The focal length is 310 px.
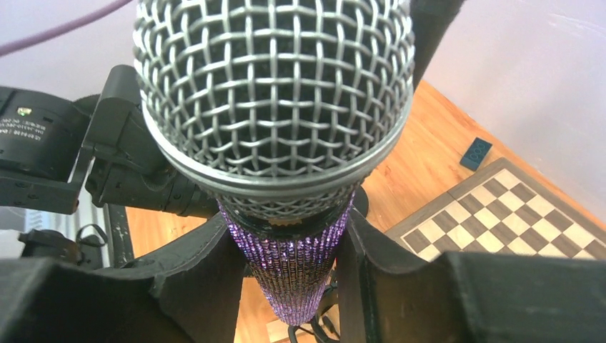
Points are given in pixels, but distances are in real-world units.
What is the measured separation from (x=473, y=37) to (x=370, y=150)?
2.120ft

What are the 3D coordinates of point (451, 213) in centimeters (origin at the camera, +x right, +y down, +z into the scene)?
(24.5, 7.0, 49.2)

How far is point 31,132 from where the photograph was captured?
0.206 m

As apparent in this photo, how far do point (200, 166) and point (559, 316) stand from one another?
0.185 ft

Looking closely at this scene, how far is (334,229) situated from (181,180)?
20.4 cm

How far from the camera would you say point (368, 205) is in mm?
536

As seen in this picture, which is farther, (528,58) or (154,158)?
(528,58)

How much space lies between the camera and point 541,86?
19.57 inches

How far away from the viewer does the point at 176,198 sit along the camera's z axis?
0.263 metres

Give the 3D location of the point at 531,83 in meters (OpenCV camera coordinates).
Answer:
(0.388, -0.145, 0.509)

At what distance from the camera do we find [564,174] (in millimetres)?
519

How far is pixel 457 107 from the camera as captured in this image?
2.201 feet

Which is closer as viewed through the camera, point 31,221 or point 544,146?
point 31,221

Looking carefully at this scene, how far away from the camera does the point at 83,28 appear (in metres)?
0.480

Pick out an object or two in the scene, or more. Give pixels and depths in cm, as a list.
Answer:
- silver grille (275, 93): 5.1 cm

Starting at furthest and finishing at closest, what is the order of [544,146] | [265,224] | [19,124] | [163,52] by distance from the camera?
[544,146] → [19,124] → [265,224] → [163,52]

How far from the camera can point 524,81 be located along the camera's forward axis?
51.9 centimetres

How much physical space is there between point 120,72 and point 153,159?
0.204 feet
